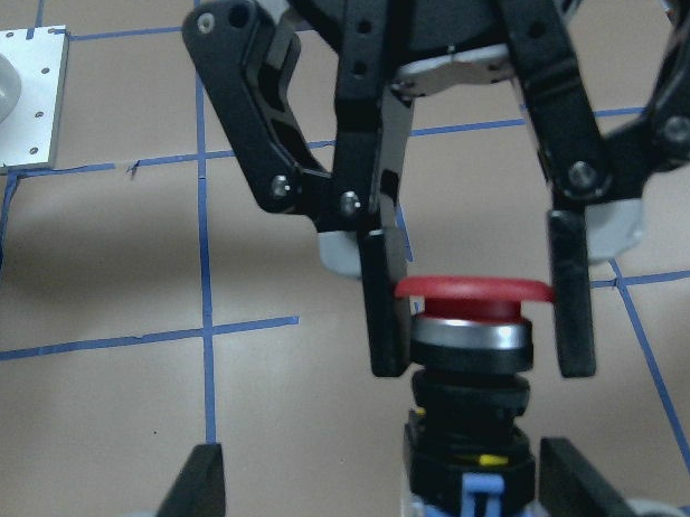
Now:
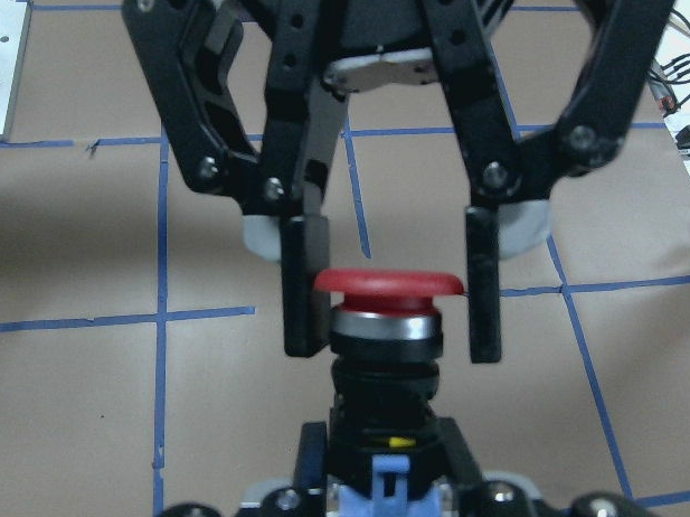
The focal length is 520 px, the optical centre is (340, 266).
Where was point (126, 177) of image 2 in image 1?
[167, 195]
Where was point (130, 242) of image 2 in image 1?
[173, 258]
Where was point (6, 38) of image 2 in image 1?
[46, 70]
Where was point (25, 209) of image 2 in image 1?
[72, 233]
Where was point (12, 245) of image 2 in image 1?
[62, 268]
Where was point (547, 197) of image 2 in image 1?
moved
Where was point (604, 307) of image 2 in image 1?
[663, 299]
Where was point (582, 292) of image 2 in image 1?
[638, 284]
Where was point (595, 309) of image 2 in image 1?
[654, 301]
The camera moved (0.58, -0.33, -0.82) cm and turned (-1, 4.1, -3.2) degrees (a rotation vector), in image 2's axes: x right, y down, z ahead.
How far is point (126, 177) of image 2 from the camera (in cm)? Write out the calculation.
Match in image 1: (167, 195)
Lens distortion: small
Without the rotation = (167, 195) rotated by (1, -4.1, 3.2) degrees = (129, 173)
Disparity in y = 173 − 177 = -4 px, too small to triangulate
Estimated depth ≈ 64.3 cm
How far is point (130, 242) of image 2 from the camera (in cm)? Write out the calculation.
Match in image 1: (173, 258)
Lens distortion: small
Without the rotation = (173, 258) rotated by (1, -4.1, 3.2) degrees = (132, 238)
Disparity in y = 238 − 242 = -4 px, too small to triangulate
Estimated depth ≈ 60.7 cm
